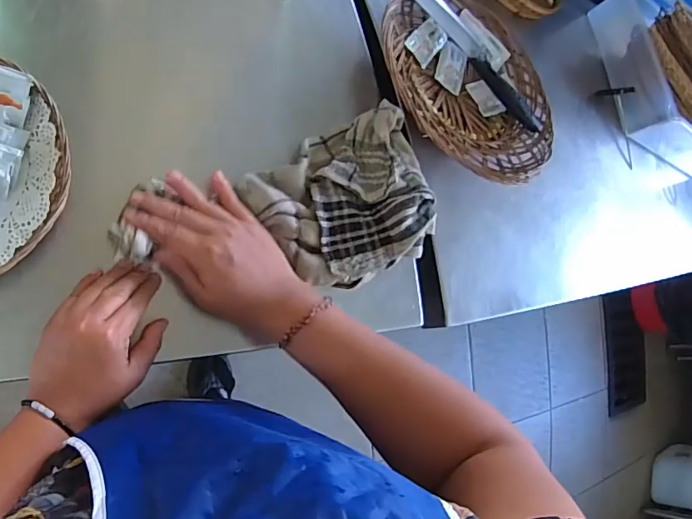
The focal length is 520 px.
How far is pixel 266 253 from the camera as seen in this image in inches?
16.23

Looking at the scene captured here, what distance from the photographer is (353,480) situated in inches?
9.08

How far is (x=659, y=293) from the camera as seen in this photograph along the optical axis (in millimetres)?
1848

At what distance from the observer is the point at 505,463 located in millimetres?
336

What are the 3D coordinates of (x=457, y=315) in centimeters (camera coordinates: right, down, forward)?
(12.4, 5.7, 55.5)

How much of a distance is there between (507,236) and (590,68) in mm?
486

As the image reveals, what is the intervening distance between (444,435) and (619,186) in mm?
642

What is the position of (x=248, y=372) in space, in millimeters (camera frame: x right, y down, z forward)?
(-243, 285, 1264)

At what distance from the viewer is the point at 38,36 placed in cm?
135.9

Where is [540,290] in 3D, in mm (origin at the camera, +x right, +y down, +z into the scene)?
(252, 33, 626)

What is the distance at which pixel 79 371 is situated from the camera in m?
0.330

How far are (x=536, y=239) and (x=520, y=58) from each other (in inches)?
9.44

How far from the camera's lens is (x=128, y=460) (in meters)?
0.269

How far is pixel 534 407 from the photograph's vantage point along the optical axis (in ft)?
5.736

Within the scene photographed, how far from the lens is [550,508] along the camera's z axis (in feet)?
0.997
